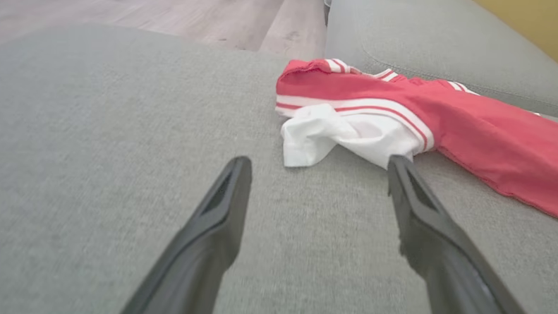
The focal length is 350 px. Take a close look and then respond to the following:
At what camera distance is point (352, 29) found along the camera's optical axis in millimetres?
748

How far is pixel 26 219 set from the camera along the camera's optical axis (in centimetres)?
20.3

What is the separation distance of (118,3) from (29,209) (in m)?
1.57

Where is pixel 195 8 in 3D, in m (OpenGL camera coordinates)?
(-0.391, 0.701, -1.635)

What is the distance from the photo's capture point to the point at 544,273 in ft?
0.69

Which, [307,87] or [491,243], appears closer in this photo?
[491,243]

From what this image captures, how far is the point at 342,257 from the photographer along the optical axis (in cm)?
20.6

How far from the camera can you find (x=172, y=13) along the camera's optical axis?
153.2 cm

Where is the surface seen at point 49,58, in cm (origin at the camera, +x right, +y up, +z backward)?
(-22.3, 9.7, -35.1)

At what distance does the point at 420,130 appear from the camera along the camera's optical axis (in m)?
0.25

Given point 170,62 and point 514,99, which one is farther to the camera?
point 514,99

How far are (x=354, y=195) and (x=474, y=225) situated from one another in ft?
0.29

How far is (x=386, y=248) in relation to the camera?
213 millimetres

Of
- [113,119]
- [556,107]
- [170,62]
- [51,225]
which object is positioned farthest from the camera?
[556,107]

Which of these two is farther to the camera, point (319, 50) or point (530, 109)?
point (319, 50)

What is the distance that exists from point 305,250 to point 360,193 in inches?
2.49

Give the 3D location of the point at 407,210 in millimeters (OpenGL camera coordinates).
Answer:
(33, -14, -86)

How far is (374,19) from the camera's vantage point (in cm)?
74.4

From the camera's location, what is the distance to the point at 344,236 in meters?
0.22

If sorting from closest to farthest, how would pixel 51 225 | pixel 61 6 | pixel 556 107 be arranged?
1. pixel 51 225
2. pixel 556 107
3. pixel 61 6

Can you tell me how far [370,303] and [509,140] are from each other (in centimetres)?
17.2

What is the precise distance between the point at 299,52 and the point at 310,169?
1.25m

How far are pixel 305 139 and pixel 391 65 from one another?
41.4 centimetres
